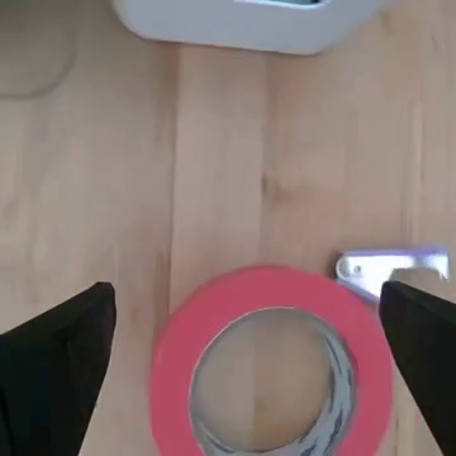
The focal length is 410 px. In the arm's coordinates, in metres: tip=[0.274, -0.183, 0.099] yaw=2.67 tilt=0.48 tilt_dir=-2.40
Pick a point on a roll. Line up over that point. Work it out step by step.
Roll: at (270, 365)
Going straight down, the gripper lands at: (212, 292)
Gap right in the image ≈ 0.033 m
Gap up in the image ≈ -0.039 m
Image right, in the arm's axes = (cos(yaw), sin(yaw)) = (cos(2.67), sin(2.67)) = (-0.891, 0.454)
Image up, in the arm's axes = (-sin(yaw), cos(yaw)) = (-0.454, -0.891)
Move = gap right × image right + gap up × image up = 0.033 × (-0.891, 0.454) + (-0.039) × (-0.454, -0.891) = (-0.012, 0.050) m
Goal = tip + move = (0.274, -0.183) + (-0.012, 0.050) = (0.262, -0.133) m
Distance to move = √((-0.012)² + 0.050²) = 0.051 m
Lined up already (within 0.02 m)? 0.051 ≥ 0.02, so no
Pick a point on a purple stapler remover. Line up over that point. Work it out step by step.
Purple stapler remover: at (393, 267)
Going straight down, the gripper lands at: (212, 292)
Gap right in the image ≈ 0.089 m
Gap up in the image ≈ 0.010 m
Image right, in the arm's axes = (cos(yaw), sin(yaw)) = (cos(2.67), sin(2.67)) = (-0.891, 0.454)
Image up, in the arm's axes = (-sin(yaw), cos(yaw)) = (-0.454, -0.891)
Move = gap right × image right + gap up × image up = 0.089 × (-0.891, 0.454) + 0.010 × (-0.454, -0.891) = (-0.084, 0.031) m
Goal = tip + move = (0.274, -0.183) + (-0.084, 0.031) = (0.190, -0.152) m
Distance to move = √((-0.084)² + 0.031²) = 0.090 m
Lined up already (within 0.02 m)? 0.090 ≥ 0.02, so no
